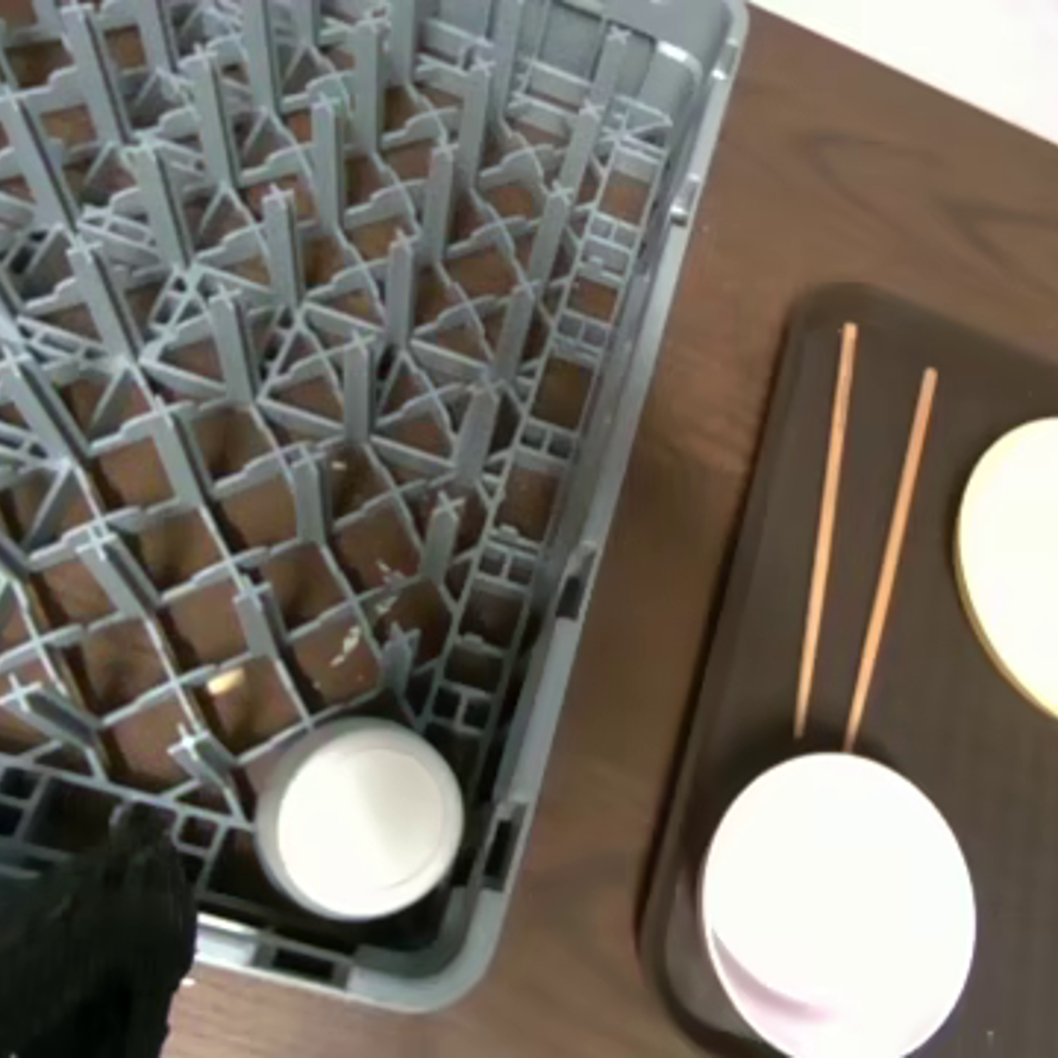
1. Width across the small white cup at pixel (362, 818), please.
6.5 cm
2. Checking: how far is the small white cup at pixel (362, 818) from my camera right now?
30.0 cm
